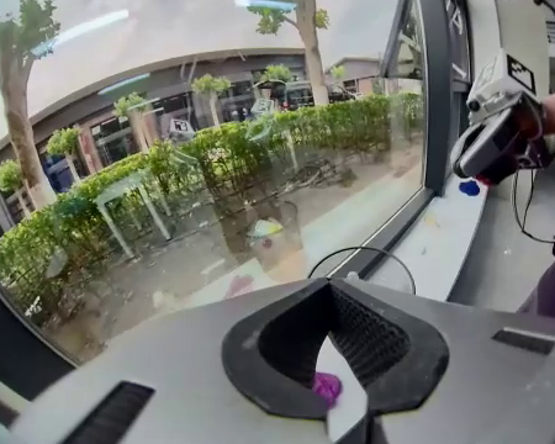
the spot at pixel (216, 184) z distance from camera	480 mm
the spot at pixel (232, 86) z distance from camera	381 mm
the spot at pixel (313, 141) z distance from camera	523 mm
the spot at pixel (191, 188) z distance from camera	458 mm
